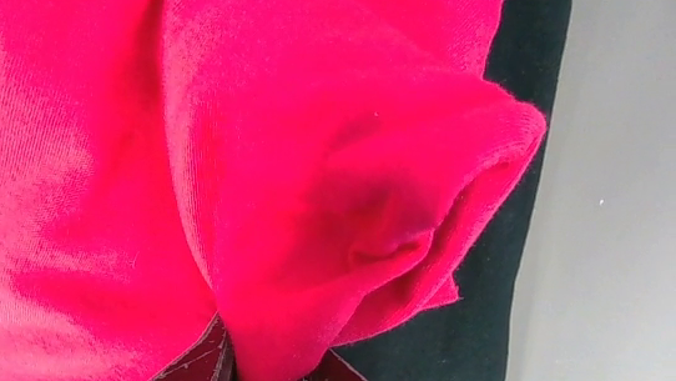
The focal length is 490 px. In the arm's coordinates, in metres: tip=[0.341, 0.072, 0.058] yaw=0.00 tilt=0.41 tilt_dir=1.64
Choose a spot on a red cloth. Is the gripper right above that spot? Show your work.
Red cloth: at (140, 140)
Spot straight below the gripper: (264, 311)
Offset right in the picture ~ -0.038 m
Offset up in the picture ~ 0.048 m
Picture right, in the arm's axes = (cos(yaw), sin(yaw)) = (cos(0.00), sin(0.00)) = (1.000, 0.000)
Picture up, in the arm's axes = (-sin(yaw), cos(yaw)) = (0.000, 1.000)
Move = offset right * picture right + offset up * picture up = -0.038 * (1.000, 0.000) + 0.048 * (0.000, 1.000) = (-0.038, 0.048) m
Target = tip + move = (0.341, 0.072) + (-0.038, 0.048) = (0.303, 0.120) m
Length of the move = sqrt((-0.038)**2 + 0.048**2) = 0.061 m
Lined up (within 0.02 m)? 0.061 >= 0.02, so no
